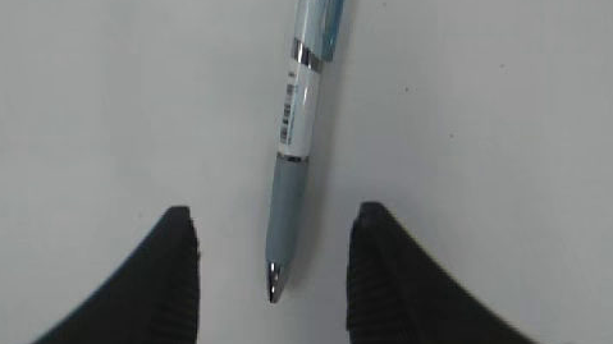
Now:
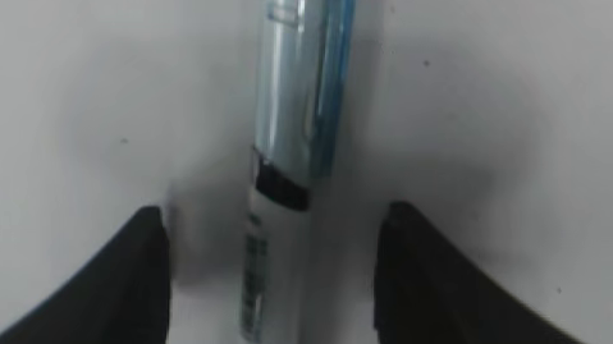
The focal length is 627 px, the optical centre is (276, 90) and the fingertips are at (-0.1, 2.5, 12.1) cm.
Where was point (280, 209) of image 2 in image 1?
[306, 68]
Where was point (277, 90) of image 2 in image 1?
[308, 3]
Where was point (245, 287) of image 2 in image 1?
[284, 113]
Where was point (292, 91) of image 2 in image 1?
[316, 5]
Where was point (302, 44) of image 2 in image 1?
out of view
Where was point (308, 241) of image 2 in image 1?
[319, 91]
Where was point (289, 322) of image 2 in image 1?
[307, 134]
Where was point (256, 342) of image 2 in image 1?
[288, 144]
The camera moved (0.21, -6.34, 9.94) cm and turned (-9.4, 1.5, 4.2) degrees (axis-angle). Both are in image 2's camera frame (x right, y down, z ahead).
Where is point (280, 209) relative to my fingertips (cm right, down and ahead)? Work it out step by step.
Match in image 1: (306, 68)
Lens distortion: small
With the camera's turn undone = (306, 68) rotated by (9.4, -1.5, -4.2) degrees = (284, -38)
Shift in y = -38 - 209 = -247 px
Pixels from centre = -38 - 90 = -128 px
Depth = (focal length * move down - pixels from centre * move ahead) / shift = (627 * (-6.34) - (-128) * 9.94) / (-247) = (-3975.18 - (-1272.32)) / (-247) = -2702.86 / (-247) = 10.9 cm
Right of the camera = (x - centre x) * depth / focal length = (280 - 276) * 10.9 / 627 = 0.1 cm
Down from the camera = (y - centre y) * depth / focal length = (209 - 90) * 10.9 / 627 = 2.1 cm
From the fingertips = (right, down, depth) - fingertips = (0.1, 2.1, 10.9) - (-0.1, 2.5, 12.1) = (0.2, -0.4, -1.2) cm
Is that point where the fingertips would close? yes
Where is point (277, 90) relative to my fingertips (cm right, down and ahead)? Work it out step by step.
Match in image 1: (308, 3)
Lens distortion: small
With the camera's turn undone = (308, 3) rotated by (9.4, -1.5, -4.2) degrees = (282, -107)
Shift in y = -107 - 90 = -197 px
Pixels from centre = -107 - 90 = -197 px
Depth = (focal length * move down - pixels from centre * move ahead) / shift = (627 * (-6.34) - (-197) * 9.94) / (-197) = (-3975.18 - (-1958.18)) / (-197) = -2017 / (-197) = 10.2 cm
Right of the camera = (x - centre x) * depth / focal length = (277 - 276) * 10.2 / 627 = 0.0 cm
Down from the camera = (y - centre y) * depth / focal length = (90 - 90) * 10.2 / 627 = 0.0 cm
From the fingertips = (right, down, depth) - fingertips = (0.0, 0.0, 10.2) - (-0.1, 2.5, 12.1) = (0.1, -2.5, -1.9) cm
Is that point where the fingertips would close? no
